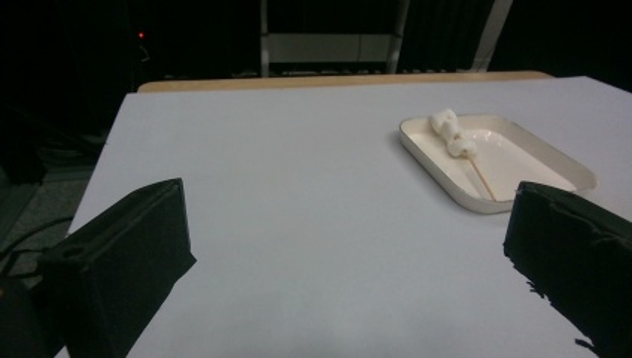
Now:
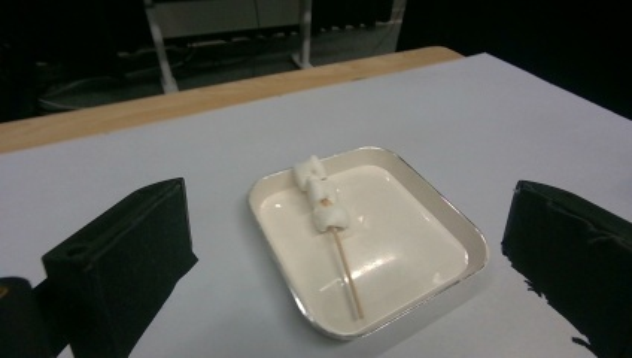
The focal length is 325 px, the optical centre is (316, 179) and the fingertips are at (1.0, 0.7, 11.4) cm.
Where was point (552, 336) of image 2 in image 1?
out of view
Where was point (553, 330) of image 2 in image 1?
out of view
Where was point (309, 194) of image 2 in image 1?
[443, 134]
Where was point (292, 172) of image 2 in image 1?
[430, 118]
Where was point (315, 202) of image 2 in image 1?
[450, 136]
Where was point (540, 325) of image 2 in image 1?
out of view
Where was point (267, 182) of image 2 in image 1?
[410, 124]
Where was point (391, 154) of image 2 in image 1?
[505, 121]
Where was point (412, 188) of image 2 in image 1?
[524, 144]
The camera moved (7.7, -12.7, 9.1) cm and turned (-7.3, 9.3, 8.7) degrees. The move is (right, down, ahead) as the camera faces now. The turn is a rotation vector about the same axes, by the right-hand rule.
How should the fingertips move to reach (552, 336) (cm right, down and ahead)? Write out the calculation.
Same point in image 1: out of view, so can't triangulate
Depth by eye ≈ 21.2 cm
Right of the camera ≈ 15.6 cm
Down from the camera ≈ 10.4 cm
Offset = (right, down, depth) − fingertips = (15.6, 10.4, 21.2) − (1.0, 0.7, 11.4) = (14.6, 9.7, 9.8) cm
Between the fingers? no
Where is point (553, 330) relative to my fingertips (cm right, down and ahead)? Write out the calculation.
Same point in image 1: out of view, so can't triangulate
Depth by eye ≈ 21.5 cm
Right of the camera ≈ 15.9 cm
Down from the camera ≈ 10.1 cm
Offset = (right, down, depth) − fingertips = (15.9, 10.1, 21.5) − (1.0, 0.7, 11.4) = (14.9, 9.4, 10.1) cm
Between the fingers? no
